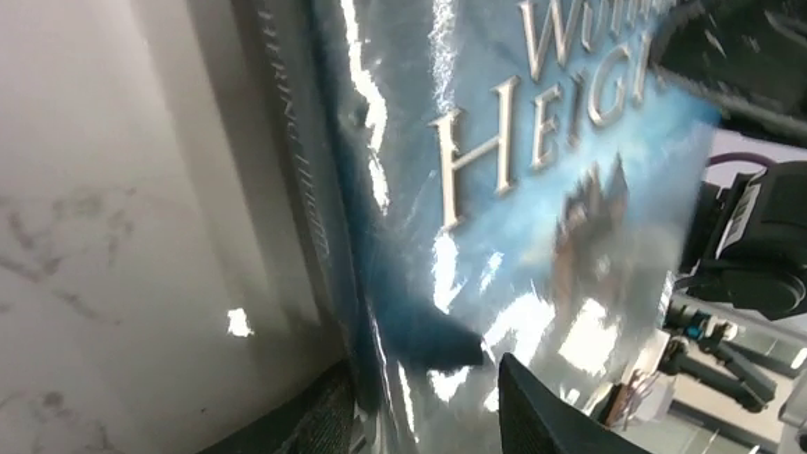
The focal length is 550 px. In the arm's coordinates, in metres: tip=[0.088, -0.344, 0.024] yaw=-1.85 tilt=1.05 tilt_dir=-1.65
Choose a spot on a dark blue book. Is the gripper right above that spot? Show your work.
Dark blue book: pixel (512, 180)
Where the gripper would land: (422, 367)
Offset right in the picture ≈ 0.025 m
Offset up in the picture ≈ 0.048 m
Picture right, in the arm's axes = (cos(yaw), sin(yaw)) = (cos(-1.85), sin(-1.85)) = (-0.276, -0.961)
Picture up, in the arm's axes = (-sin(yaw), cos(yaw)) = (0.961, -0.276)
Move = offset right * picture right + offset up * picture up = 0.025 * (-0.276, -0.961) + 0.048 * (0.961, -0.276) = (0.039, -0.037) m
Target = tip + move = (0.088, -0.344) + (0.039, -0.037) = (0.127, -0.381) m
Distance to move = sqrt(0.039^2 + (-0.037)^2) = 0.054 m
Lined up (within 0.02 m)? 0.054 >= 0.02, so no
